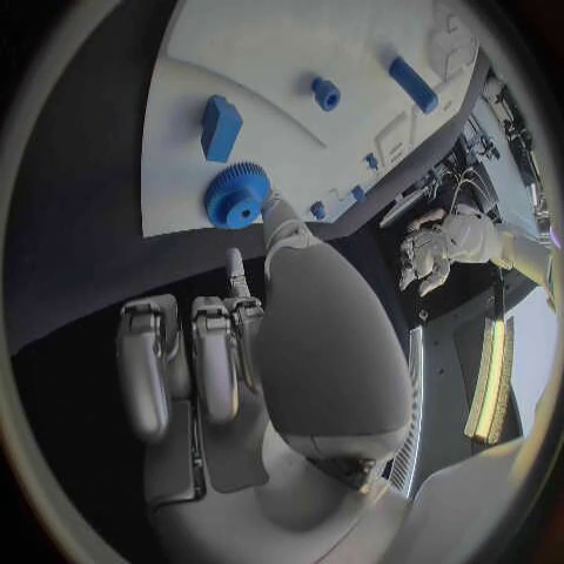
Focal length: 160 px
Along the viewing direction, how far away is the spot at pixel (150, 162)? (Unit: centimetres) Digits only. 6.7
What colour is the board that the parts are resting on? The board is white.
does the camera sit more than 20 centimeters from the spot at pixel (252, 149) No
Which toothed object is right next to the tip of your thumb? The gear.
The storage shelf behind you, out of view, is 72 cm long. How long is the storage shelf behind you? 72 cm.
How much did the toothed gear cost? Can't tell from the photo.
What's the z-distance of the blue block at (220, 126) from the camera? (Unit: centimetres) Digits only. 5.5
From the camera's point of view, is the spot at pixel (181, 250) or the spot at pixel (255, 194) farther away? spot at pixel (181, 250)
